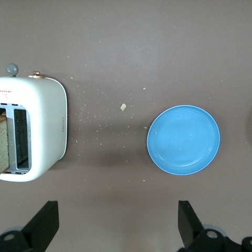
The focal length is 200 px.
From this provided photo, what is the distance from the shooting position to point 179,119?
552 mm

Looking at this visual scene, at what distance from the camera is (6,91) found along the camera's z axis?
1.312 ft

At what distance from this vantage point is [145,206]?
618 mm

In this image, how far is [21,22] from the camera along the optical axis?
1.727 feet

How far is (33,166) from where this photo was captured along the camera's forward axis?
1.411 feet

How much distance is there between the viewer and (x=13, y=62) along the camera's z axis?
54.8cm

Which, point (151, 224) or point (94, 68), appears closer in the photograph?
point (94, 68)

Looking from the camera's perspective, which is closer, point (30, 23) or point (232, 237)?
point (30, 23)

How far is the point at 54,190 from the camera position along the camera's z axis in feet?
2.037

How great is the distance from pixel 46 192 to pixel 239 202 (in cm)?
59.0

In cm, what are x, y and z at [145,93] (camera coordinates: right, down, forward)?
(5.3, -8.7, 54.9)

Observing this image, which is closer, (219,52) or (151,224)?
(219,52)

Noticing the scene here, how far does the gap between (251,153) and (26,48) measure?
682 millimetres

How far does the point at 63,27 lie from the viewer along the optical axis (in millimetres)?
524

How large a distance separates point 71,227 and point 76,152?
0.834ft

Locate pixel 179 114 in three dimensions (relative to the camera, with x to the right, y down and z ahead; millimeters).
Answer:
(146, -32, 547)

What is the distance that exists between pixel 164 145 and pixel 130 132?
0.101 m
